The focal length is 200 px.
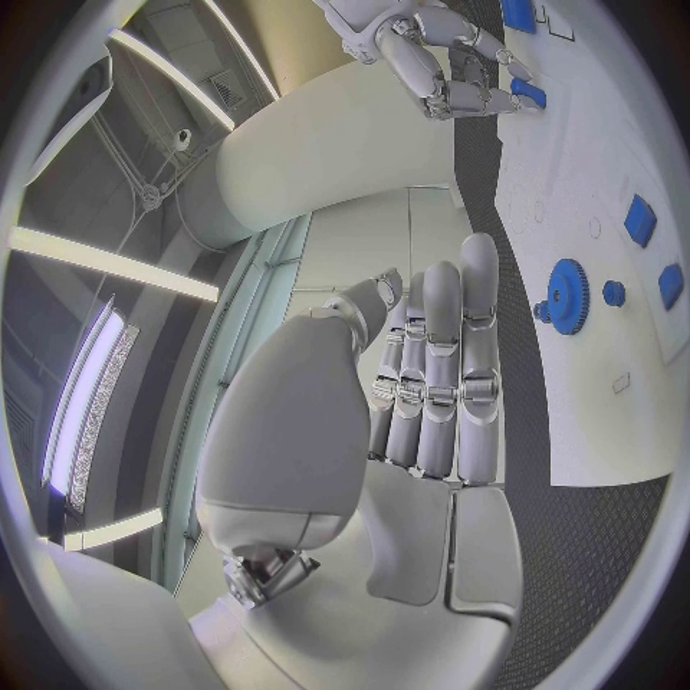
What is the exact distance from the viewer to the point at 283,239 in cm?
212.1

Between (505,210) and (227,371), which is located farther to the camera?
(227,371)

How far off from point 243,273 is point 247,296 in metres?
0.197

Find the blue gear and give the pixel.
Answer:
(564,298)

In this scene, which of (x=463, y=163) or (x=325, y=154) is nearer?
(x=463, y=163)

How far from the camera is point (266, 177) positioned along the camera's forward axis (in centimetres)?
108.9

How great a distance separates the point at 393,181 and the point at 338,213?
0.681 m

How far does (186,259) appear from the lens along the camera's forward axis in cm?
134.3

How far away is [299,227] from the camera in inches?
81.98

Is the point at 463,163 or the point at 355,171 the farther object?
the point at 355,171

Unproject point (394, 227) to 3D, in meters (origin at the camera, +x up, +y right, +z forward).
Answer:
(0.678, 0.327, 1.270)

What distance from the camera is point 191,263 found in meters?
1.411

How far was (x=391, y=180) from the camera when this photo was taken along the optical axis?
1.015m

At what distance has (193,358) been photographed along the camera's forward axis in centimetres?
122.9

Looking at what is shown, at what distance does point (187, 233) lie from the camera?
51.43 inches

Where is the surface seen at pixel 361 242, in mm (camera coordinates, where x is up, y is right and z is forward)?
(608, 94, 1337)

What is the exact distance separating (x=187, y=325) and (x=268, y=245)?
1.154m

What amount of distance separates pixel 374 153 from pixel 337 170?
25.0 centimetres
